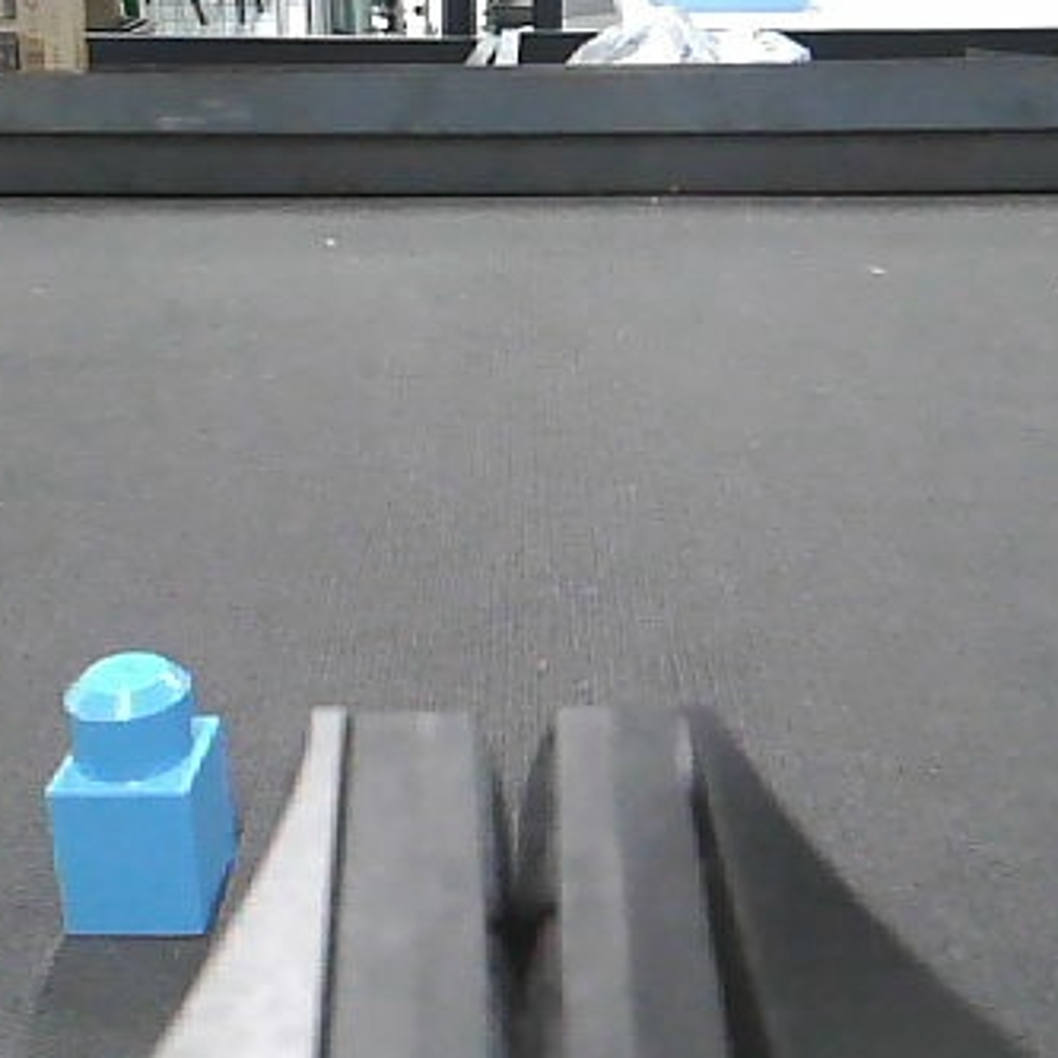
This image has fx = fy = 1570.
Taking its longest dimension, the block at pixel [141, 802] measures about 6.3 centimetres.
